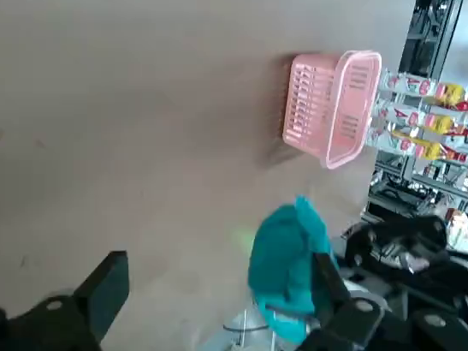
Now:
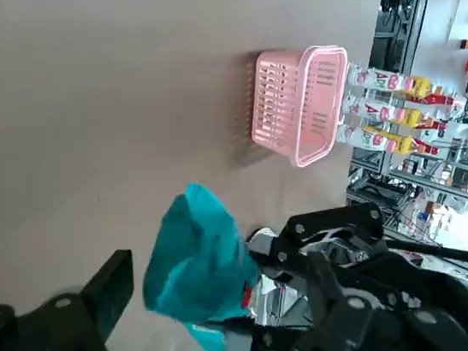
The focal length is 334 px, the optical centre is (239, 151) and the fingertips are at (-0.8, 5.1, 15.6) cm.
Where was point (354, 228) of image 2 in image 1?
[418, 237]
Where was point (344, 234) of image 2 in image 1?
[407, 242]
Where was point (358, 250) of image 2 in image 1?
[420, 257]
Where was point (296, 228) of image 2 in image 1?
[368, 234]
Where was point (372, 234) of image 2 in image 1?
[436, 244]
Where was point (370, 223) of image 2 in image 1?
[434, 234]
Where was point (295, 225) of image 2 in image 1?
[367, 231]
